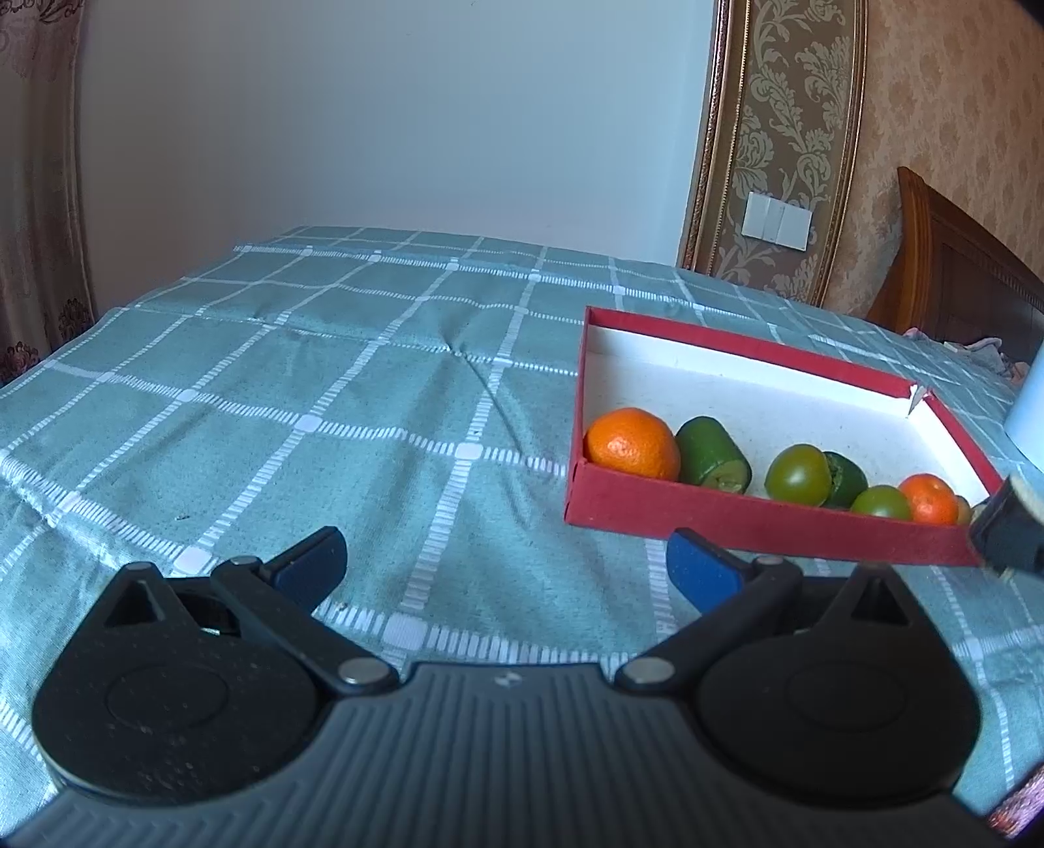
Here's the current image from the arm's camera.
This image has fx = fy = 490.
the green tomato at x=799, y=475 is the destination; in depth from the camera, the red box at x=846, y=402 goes closer
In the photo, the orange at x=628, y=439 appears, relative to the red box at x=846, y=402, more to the left.
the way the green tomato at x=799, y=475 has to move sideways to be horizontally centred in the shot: left.
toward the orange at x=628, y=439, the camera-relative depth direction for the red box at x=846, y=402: closer
